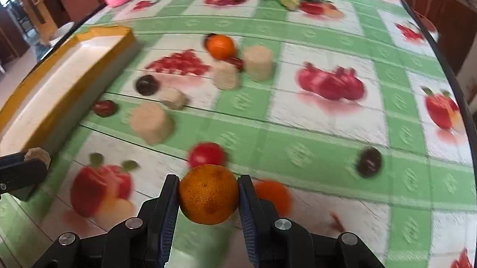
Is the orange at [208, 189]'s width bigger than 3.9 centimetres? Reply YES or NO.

NO

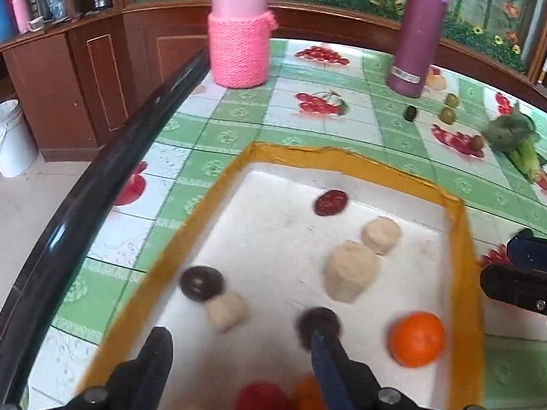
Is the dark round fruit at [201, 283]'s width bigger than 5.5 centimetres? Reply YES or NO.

NO

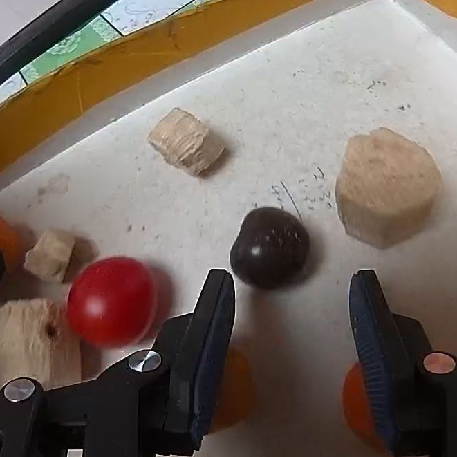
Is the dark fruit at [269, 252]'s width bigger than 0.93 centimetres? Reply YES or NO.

YES

